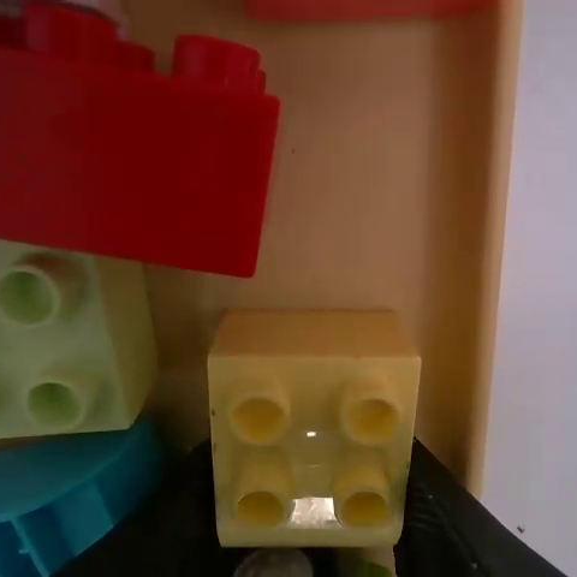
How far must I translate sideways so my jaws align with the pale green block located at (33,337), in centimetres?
It's 4.0 cm left.
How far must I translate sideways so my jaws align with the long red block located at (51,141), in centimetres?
It's 2.7 cm left.
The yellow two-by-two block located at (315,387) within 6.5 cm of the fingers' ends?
Yes.
